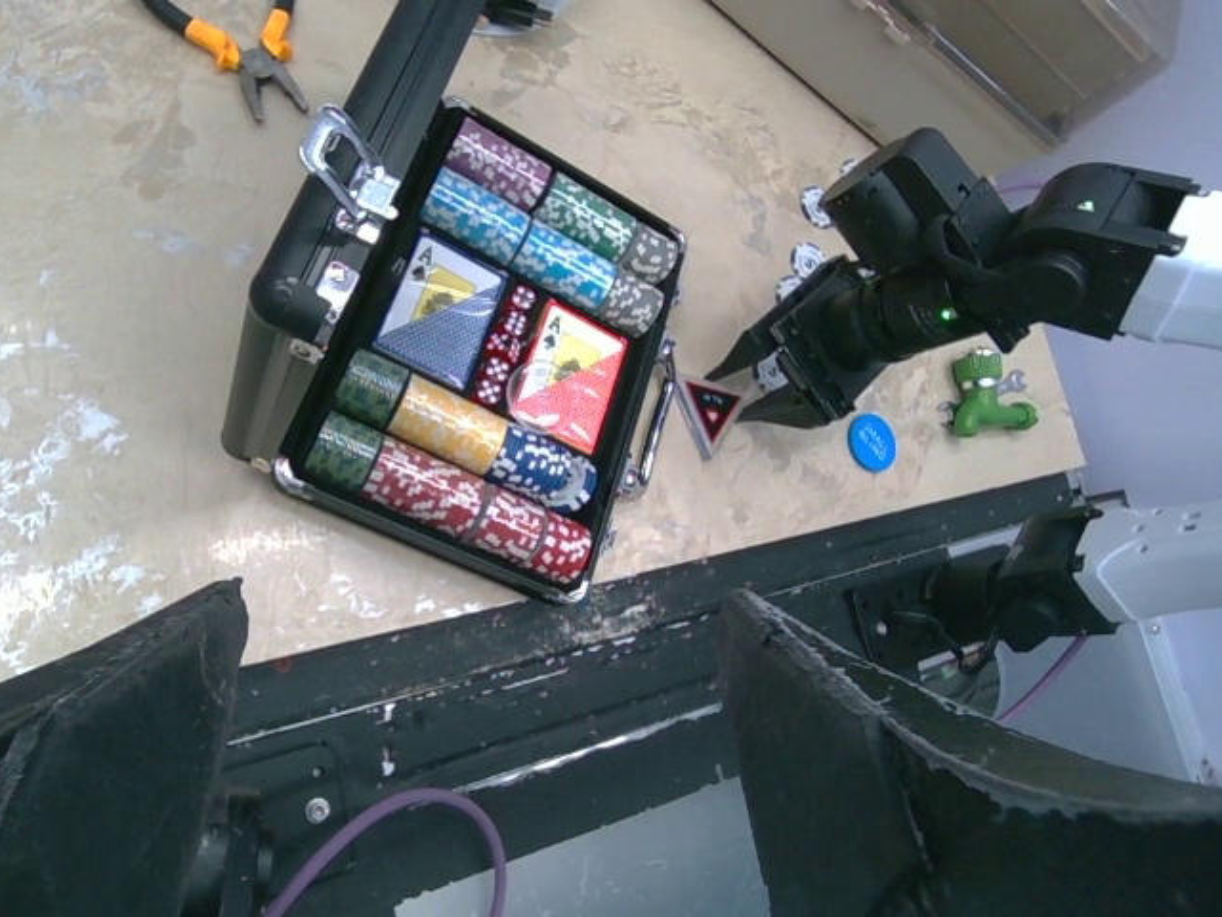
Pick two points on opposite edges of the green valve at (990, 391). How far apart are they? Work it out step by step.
Actual size ~ 7.0 cm
Opposite edges: (985, 351), (995, 427)
Size in the image = sqrt((995 - 985)**2 + (427 - 351)**2) = 77 px
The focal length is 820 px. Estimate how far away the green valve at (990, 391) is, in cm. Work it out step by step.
Depth = focal length * actual size / size in the image = 820 * 7.0 / 77 = 74.5 cm
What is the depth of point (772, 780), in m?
0.12
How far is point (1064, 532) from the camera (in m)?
0.57
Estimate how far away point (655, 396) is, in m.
0.62
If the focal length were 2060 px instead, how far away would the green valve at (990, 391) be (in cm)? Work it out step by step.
Depth = focal length * actual size / size in the image = 2060 * 7.0 / 77 = 187.3 cm
